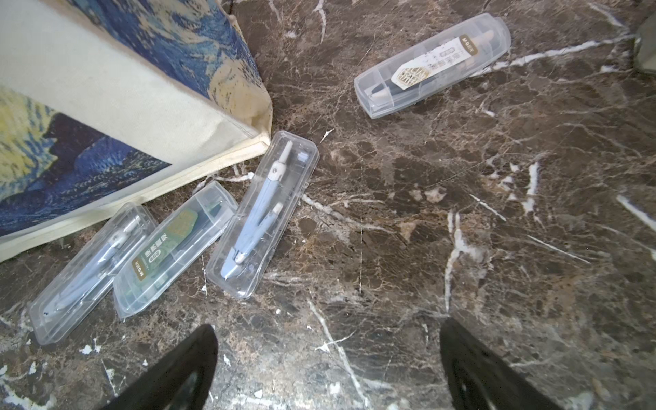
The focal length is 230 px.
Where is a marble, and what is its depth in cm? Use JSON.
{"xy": [477, 208], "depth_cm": 18.2}
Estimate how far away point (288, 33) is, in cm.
25.9
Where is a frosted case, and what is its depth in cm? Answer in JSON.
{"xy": [194, 225], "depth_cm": 20.6}
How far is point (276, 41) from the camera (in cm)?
26.0
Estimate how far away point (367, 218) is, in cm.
19.6
